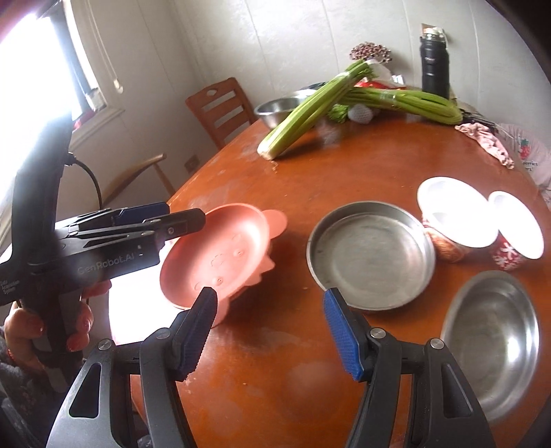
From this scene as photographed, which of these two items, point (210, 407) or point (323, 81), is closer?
point (210, 407)

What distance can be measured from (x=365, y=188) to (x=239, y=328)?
256 mm

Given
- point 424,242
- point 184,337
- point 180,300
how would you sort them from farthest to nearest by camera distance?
1. point 180,300
2. point 424,242
3. point 184,337

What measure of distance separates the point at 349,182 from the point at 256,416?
0.33 m

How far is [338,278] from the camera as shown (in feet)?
0.69

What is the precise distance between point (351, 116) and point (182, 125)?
1.04m

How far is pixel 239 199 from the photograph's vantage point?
34.8 cm

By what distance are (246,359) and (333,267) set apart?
13.1 centimetres

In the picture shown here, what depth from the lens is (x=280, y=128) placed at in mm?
373

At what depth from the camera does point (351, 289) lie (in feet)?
0.65

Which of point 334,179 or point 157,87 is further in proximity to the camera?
point 157,87

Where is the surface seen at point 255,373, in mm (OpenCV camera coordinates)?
(-15, 127, 168)

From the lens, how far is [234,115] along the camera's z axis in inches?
43.18

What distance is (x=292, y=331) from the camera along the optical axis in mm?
188

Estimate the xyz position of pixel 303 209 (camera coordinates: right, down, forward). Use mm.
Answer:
(44, -37, 294)

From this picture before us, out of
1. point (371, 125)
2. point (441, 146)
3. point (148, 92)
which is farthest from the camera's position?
point (148, 92)

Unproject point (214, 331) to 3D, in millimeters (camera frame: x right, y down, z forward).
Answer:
(-62, 102, 206)

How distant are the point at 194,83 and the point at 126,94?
513mm

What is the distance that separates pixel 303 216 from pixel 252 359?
0.619 ft

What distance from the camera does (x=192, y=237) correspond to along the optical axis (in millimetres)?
279

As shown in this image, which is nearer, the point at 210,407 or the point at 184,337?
the point at 184,337

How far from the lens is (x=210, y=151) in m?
1.32

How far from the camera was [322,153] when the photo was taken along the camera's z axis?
385 millimetres
